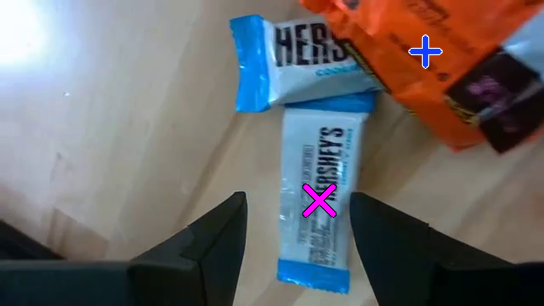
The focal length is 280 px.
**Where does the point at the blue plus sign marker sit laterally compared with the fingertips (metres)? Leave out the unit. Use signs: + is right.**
0.028

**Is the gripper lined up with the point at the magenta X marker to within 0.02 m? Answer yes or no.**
yes

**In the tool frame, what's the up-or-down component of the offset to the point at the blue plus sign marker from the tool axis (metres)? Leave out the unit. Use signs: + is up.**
0.056

